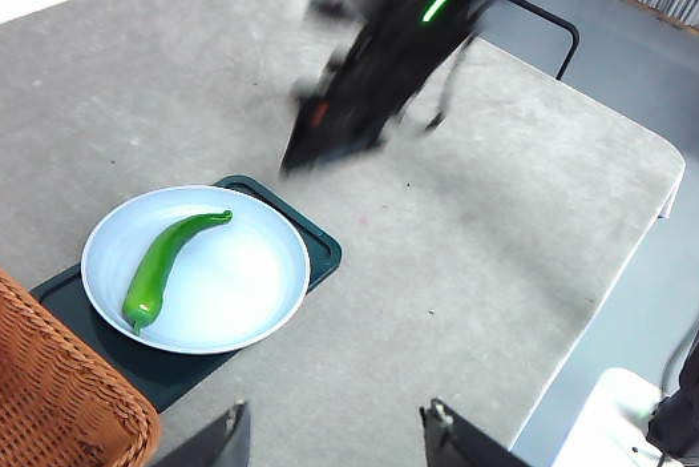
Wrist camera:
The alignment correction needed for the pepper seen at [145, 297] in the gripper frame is 0.168 metres to the left and 0.110 metres down.
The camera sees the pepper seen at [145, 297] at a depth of 0.524 metres.
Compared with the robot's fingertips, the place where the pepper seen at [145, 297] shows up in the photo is higher.
